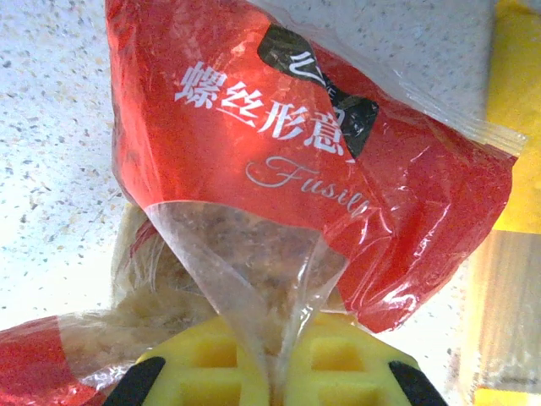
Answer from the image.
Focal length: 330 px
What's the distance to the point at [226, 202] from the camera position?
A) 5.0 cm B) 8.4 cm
B) 8.4 cm

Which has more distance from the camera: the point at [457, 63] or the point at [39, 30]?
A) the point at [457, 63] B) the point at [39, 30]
A) the point at [457, 63]

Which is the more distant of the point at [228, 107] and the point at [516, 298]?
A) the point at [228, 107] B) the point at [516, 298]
B) the point at [516, 298]

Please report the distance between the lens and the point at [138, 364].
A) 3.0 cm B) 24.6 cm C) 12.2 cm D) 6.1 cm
D) 6.1 cm

